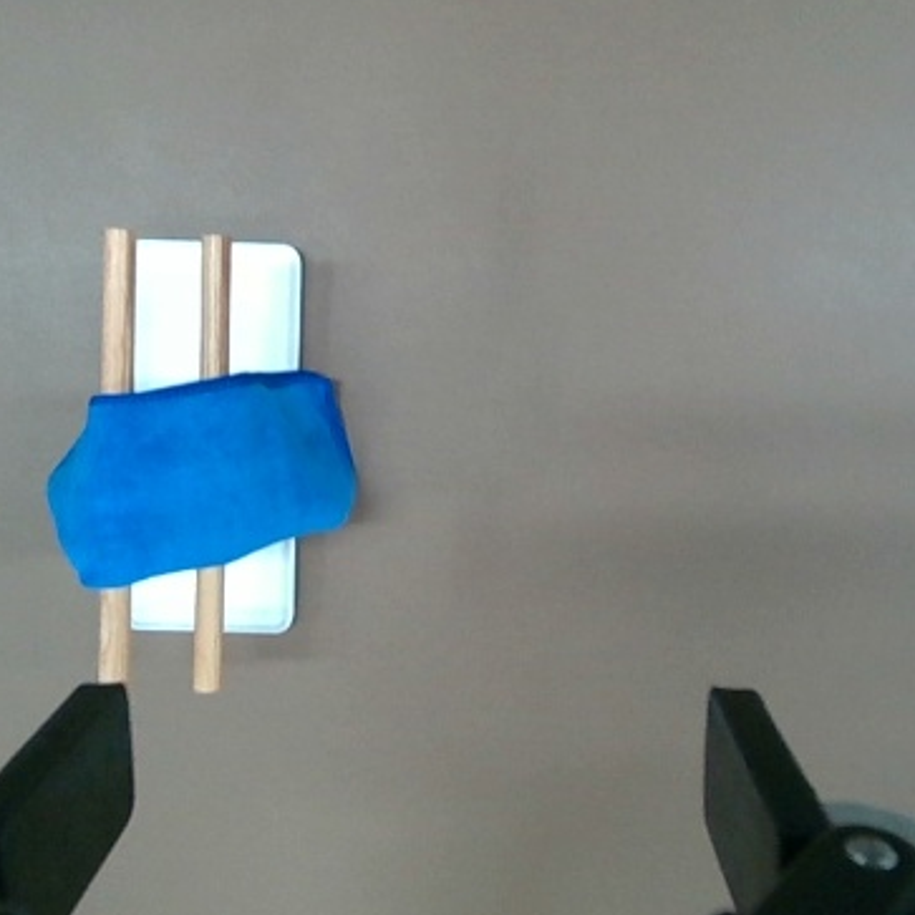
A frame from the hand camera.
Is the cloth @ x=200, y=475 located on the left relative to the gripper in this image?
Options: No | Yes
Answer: Yes
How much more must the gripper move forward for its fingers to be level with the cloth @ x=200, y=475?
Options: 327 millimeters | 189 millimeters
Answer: 327 millimeters
